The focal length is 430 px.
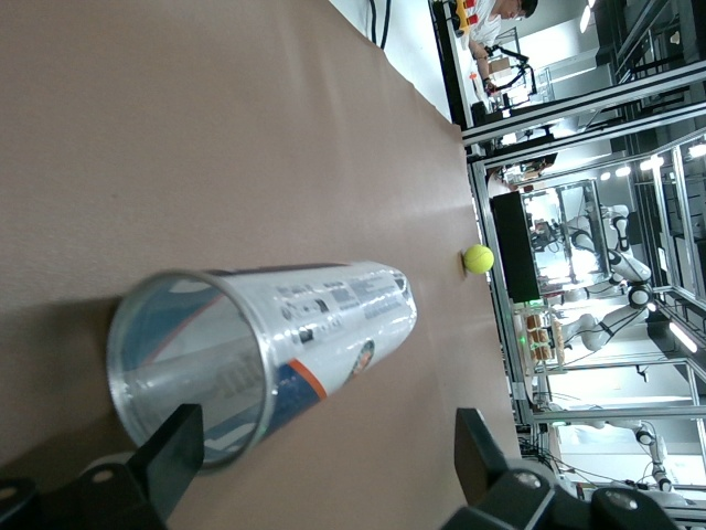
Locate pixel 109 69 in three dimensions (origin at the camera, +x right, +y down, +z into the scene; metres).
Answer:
(-0.112, -0.091, 0.193)

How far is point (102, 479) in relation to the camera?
0.344 feet

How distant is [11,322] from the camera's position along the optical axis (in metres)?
0.141

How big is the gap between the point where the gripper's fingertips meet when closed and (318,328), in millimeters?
41

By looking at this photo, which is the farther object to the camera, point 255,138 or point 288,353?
point 255,138

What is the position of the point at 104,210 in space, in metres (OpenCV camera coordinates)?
(-0.106, -0.025, 0.178)

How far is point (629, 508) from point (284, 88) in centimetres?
33.8

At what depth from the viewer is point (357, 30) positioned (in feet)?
1.805

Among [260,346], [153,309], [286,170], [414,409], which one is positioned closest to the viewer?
[260,346]

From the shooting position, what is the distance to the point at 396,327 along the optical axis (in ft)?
0.836

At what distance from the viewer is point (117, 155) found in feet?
0.621

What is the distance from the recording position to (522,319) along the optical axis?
197.2 cm

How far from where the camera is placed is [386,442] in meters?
0.406

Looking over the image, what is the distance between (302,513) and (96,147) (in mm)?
236

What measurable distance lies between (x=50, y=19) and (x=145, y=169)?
66 mm

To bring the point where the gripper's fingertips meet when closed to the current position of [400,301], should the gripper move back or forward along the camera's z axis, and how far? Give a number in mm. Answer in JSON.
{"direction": "forward", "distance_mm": 103}

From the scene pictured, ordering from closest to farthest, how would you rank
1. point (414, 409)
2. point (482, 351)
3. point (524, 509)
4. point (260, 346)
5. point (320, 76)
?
point (524, 509), point (260, 346), point (320, 76), point (414, 409), point (482, 351)

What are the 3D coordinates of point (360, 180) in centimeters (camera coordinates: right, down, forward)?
(0.4, -9.6, 46.1)

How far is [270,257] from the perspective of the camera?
285mm

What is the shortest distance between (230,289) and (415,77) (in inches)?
32.92

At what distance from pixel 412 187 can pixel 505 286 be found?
51.29 inches

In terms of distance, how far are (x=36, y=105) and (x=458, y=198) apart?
0.977 meters

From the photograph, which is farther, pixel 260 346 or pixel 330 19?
pixel 330 19

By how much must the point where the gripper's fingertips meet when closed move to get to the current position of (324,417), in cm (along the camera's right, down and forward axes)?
(-1.3, 4.6, 14.8)

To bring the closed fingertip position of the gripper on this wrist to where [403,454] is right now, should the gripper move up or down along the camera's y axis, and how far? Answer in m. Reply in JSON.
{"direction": "down", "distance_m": 0.128}

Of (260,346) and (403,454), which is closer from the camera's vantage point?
(260,346)

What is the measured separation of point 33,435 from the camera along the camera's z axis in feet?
0.464
